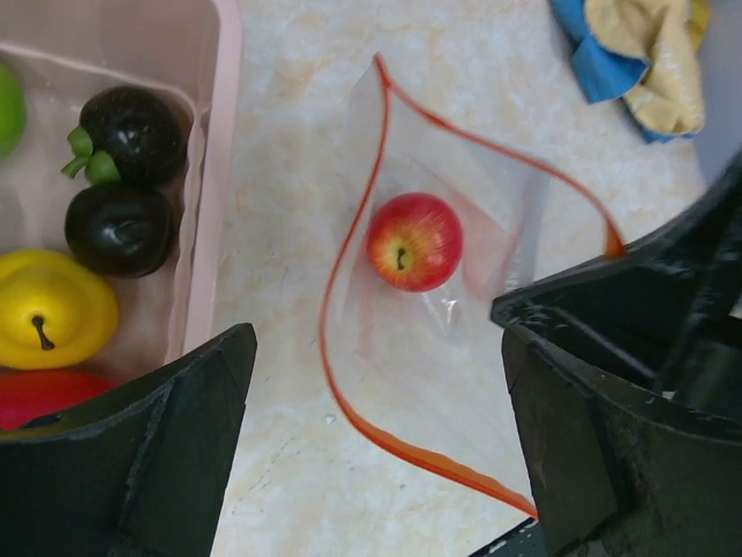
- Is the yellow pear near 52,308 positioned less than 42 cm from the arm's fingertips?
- yes
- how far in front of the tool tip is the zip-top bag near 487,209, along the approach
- I'd say 27 cm.
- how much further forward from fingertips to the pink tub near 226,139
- Something like 11 cm.
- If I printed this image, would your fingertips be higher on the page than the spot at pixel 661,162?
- No.
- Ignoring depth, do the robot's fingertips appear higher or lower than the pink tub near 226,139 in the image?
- In the image, the robot's fingertips appear lower than the pink tub near 226,139.
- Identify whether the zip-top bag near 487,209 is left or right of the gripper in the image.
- Pretty sure it's right.
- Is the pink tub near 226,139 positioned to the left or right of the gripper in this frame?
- That's left.
